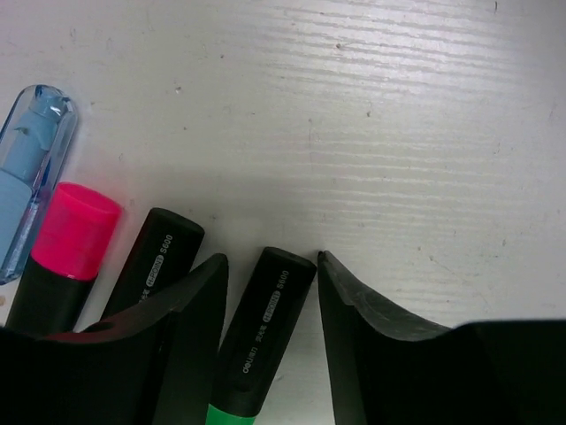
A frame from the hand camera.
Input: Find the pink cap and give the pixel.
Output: <75, 234>
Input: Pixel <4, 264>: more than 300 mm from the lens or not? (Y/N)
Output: N
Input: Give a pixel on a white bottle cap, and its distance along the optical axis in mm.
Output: This image doesn't seem to have a white bottle cap in it.
